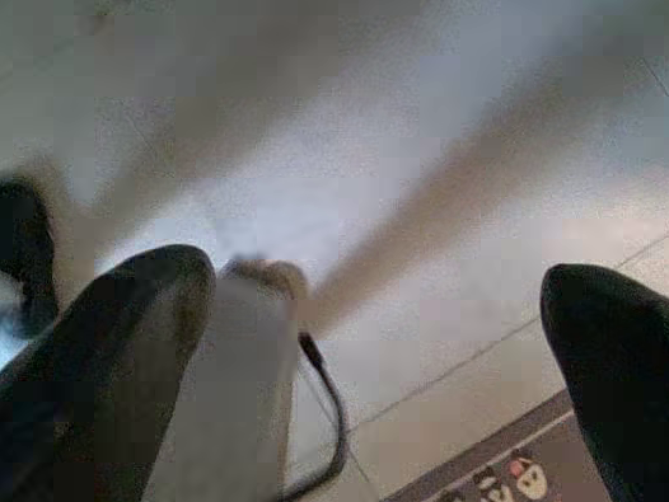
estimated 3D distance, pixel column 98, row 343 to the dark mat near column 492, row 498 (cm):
65.1
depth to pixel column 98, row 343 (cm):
6.4
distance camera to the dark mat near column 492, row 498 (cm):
61.1
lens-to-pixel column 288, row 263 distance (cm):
58.4
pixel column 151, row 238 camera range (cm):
56.7
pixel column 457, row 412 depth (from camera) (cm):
61.6
